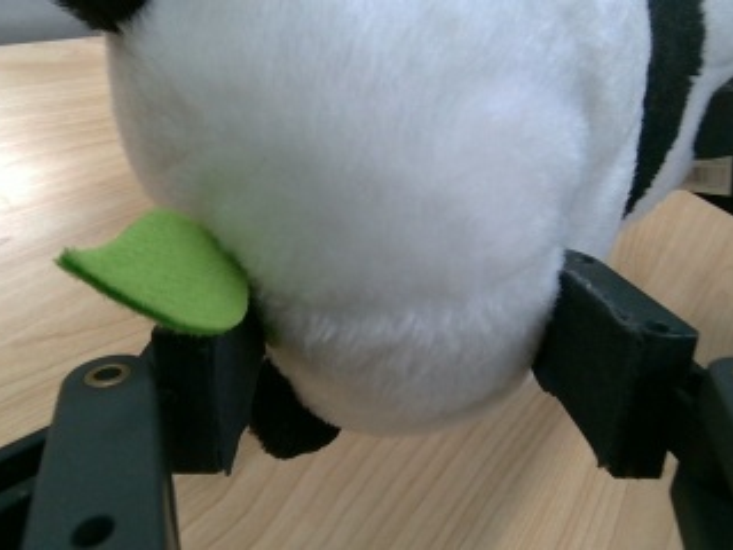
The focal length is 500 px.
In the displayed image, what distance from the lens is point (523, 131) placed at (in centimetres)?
8.7

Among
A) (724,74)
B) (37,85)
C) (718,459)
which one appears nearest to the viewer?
(718,459)

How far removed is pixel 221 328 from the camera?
0.069 m

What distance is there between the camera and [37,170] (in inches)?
10.13

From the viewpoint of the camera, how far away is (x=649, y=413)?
7.5cm

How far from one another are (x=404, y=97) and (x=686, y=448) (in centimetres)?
6.6

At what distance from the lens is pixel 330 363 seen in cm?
9.9

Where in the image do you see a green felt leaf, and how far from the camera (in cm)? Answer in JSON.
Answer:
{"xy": [161, 271], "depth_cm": 6.6}

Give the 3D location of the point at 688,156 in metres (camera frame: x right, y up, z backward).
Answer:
(0.108, 0.040, -0.170)

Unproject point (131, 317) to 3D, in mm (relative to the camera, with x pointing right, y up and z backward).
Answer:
(-101, -18, -210)

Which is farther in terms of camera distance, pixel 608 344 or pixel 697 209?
pixel 697 209

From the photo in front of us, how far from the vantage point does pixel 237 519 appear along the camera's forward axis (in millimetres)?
166

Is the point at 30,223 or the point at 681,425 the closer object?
the point at 681,425

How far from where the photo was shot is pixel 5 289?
202 mm

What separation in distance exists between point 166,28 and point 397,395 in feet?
0.257

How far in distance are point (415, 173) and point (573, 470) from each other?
7.48 inches

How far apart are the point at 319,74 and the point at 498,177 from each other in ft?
0.115

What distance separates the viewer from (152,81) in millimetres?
81
